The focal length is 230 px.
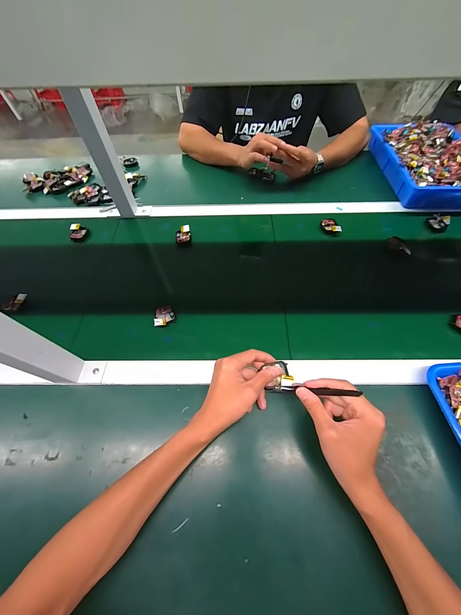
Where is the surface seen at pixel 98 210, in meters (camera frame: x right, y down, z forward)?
(-0.361, -0.265, 0.627)

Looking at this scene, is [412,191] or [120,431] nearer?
[120,431]

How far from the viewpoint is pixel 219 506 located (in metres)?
0.305

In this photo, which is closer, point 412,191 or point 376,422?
point 376,422

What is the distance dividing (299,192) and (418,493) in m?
0.699

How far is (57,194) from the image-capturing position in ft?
2.227

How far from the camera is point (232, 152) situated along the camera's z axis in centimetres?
68.0

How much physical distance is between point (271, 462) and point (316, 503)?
73 mm

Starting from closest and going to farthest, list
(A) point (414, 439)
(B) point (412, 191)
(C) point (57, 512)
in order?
(C) point (57, 512), (A) point (414, 439), (B) point (412, 191)

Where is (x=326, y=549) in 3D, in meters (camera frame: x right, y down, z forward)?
(0.119, 0.301, 0.286)

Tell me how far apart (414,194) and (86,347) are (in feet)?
2.730

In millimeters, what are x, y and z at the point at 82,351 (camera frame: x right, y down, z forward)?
(-284, 84, 439)

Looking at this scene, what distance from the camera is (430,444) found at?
333mm

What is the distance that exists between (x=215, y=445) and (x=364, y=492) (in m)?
0.191

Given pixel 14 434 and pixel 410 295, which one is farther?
pixel 410 295

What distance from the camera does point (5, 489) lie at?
31.5 cm

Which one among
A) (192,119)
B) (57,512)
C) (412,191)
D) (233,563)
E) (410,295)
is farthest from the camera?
(410,295)

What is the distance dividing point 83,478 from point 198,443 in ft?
0.586

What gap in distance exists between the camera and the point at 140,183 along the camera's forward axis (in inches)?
27.45

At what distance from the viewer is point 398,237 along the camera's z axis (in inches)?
21.19

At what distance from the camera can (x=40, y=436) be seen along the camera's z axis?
0.348 metres

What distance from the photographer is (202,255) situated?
2.848 feet

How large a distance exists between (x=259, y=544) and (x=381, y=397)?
0.268m
